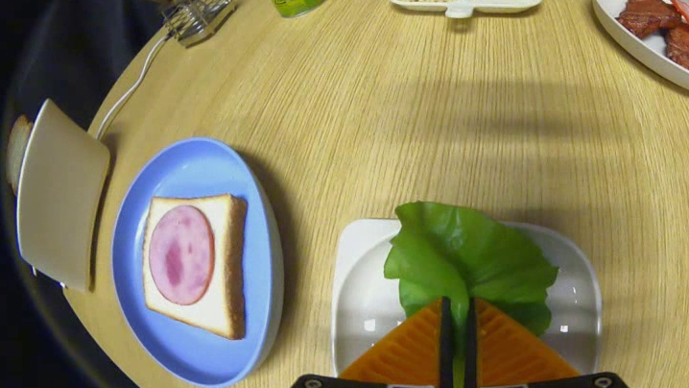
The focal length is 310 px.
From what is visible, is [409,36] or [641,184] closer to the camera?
[641,184]

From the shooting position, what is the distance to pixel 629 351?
100mm

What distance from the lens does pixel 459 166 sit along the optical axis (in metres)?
0.184

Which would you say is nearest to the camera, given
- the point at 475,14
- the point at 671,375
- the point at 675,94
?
the point at 671,375

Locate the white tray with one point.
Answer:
(357,299)

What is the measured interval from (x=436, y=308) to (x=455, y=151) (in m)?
0.114

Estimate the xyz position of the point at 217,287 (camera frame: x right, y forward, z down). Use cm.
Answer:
(-8.6, 18.1, 6.6)

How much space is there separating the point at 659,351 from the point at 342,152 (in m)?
0.260

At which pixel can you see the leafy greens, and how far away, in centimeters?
[466, 263], 13.7 centimeters

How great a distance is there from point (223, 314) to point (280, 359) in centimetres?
5.0

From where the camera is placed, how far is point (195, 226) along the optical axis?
20.0cm

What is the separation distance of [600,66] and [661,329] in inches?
9.09

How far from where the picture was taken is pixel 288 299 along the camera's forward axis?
7.61 inches

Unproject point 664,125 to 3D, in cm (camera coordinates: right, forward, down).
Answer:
(22.1, 13.1, -5.6)

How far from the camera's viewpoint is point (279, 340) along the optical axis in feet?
0.610

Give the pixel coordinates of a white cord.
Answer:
(132, 88)

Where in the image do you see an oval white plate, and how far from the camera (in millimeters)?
(682, 49), 117 millimeters

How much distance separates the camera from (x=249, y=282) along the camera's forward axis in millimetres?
192

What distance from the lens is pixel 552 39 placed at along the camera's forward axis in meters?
0.191

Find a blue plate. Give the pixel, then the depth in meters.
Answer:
(197,169), 0.247 meters

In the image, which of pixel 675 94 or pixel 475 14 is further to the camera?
pixel 475 14

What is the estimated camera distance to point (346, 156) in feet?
0.719

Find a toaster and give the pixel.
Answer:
(63,203)
